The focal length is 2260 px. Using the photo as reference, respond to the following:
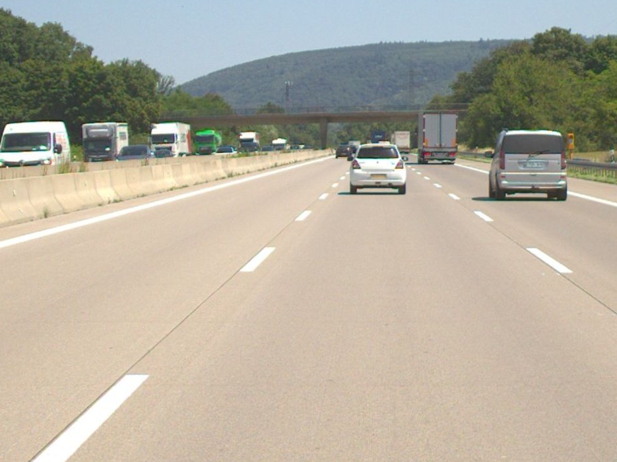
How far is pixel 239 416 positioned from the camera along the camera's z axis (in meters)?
12.5

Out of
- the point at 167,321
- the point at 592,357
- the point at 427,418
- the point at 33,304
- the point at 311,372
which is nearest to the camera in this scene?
the point at 427,418

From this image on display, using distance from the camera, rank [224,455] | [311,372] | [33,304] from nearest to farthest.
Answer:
[224,455] → [311,372] → [33,304]

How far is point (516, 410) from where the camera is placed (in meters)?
12.8

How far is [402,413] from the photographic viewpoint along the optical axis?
41.7ft

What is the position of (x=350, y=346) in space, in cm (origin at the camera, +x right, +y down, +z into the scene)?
(31, 86, 1691)

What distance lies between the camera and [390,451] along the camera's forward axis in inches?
437

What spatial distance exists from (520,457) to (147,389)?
11.9 ft

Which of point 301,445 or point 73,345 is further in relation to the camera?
point 73,345

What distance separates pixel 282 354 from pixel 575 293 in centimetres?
695

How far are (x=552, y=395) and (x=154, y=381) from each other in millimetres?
2588

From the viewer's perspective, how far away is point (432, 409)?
42.6 feet

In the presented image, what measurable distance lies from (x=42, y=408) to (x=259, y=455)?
237 cm

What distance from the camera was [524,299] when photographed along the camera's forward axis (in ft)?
71.2

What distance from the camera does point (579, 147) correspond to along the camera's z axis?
58386mm

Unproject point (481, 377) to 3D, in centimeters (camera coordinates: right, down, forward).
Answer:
(111, 94, 1460)

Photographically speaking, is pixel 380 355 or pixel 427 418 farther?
pixel 380 355

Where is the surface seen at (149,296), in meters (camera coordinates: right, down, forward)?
(-1.55, 0.64, 22.17)

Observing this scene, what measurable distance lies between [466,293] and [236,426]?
10.5m

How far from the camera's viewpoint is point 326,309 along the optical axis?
2025 cm

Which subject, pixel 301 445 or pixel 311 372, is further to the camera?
pixel 311 372

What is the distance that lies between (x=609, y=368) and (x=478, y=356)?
3.96ft

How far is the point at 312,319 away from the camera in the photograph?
19.4m
